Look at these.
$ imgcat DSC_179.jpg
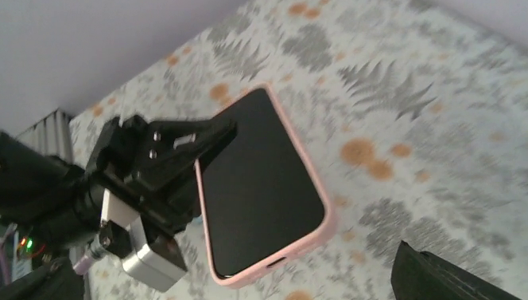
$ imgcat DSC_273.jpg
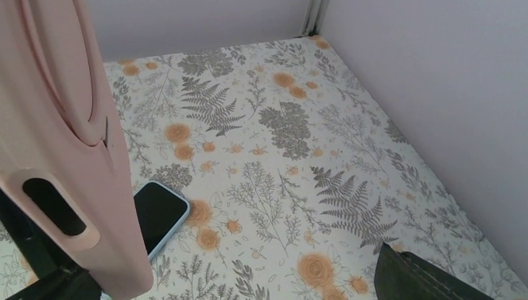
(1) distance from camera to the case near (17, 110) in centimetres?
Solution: Looks like 5.8 centimetres.
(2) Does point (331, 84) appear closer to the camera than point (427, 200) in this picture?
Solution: No.
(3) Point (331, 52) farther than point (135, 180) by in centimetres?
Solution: That's about 27.1 centimetres.
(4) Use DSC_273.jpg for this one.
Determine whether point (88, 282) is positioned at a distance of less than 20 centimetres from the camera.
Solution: Yes.
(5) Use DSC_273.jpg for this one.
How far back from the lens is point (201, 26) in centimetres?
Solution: Its depth is about 71.1 centimetres.
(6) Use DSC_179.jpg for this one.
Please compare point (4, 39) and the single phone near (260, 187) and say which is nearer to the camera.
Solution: The single phone near (260, 187), it seems.
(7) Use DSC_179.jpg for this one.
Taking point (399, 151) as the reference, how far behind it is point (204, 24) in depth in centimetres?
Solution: Just about 35.8 centimetres.
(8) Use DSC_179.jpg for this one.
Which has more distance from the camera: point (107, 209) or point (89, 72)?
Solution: Point (89, 72) is more distant.
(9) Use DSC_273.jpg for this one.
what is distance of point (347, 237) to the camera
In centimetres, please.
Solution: Around 47.5 centimetres.
